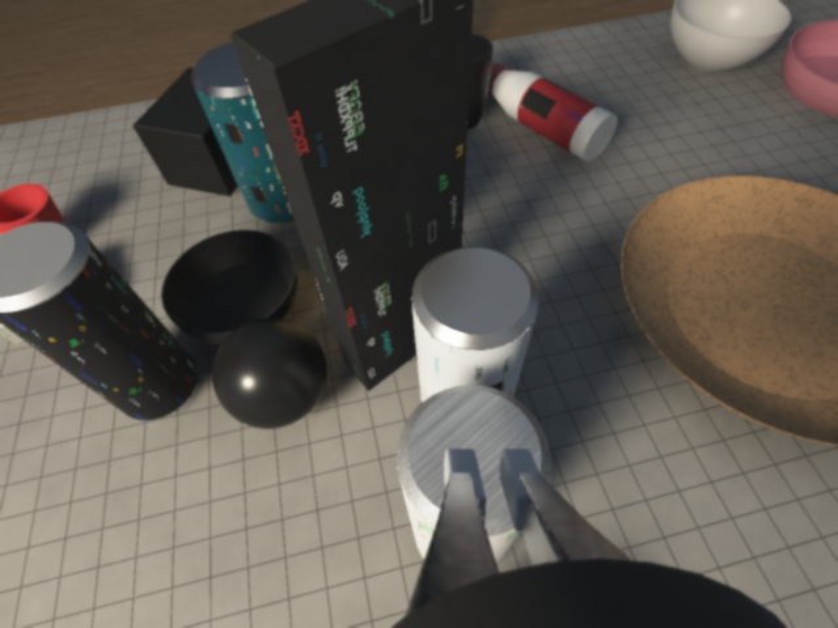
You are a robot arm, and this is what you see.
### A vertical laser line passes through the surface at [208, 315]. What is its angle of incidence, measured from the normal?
0°

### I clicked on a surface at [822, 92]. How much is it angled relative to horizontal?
79°

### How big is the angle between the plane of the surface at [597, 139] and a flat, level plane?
89°

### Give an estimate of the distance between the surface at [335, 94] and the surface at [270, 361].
15.5 centimeters

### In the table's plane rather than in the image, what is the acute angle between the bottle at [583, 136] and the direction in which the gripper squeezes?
49°

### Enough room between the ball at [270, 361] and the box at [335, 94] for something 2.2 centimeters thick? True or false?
False

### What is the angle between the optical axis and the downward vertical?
34°

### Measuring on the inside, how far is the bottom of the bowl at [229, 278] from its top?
2.6 centimeters

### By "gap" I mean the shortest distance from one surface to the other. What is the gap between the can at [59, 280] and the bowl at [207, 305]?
0.6 centimeters

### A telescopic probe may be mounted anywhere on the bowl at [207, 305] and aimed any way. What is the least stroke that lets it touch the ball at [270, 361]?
0.5 centimeters

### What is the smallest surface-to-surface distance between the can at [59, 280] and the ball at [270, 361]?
2.7 centimeters

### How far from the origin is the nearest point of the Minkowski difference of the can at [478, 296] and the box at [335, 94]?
2.6 centimeters

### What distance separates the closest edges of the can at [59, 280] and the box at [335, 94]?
9.8 centimeters

